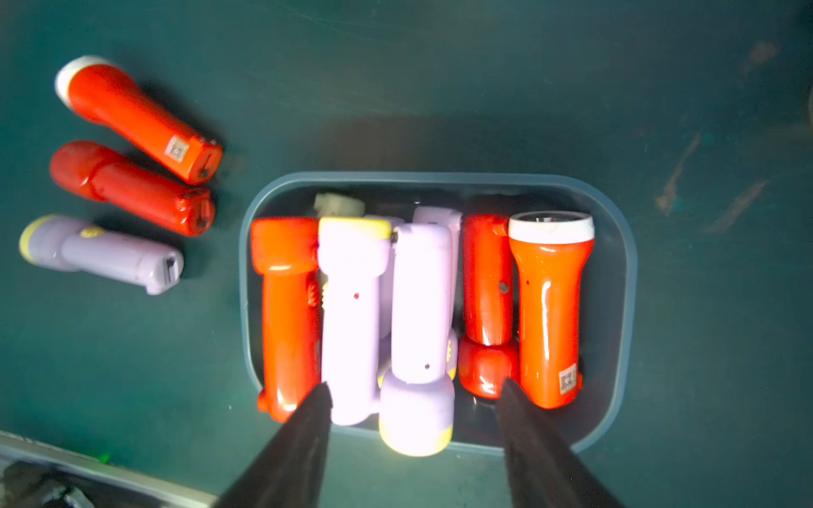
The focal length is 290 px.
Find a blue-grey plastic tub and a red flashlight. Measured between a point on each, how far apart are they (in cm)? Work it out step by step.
Blue-grey plastic tub: pixel (599, 325), depth ~ 18.3 cm
Red flashlight: pixel (91, 172), depth ~ 23.0 cm
Gap in the image plane ~ 39.2 cm
Depth gap = 23.0 - 18.3 = 4.7 cm
Total distance = sqrt(gap in the image plane**2 + depth gap**2) = sqrt(39.2**2 + 4.7**2) = 39.5 cm
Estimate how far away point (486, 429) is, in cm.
19.3
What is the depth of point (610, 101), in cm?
21.2
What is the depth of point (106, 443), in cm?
31.0
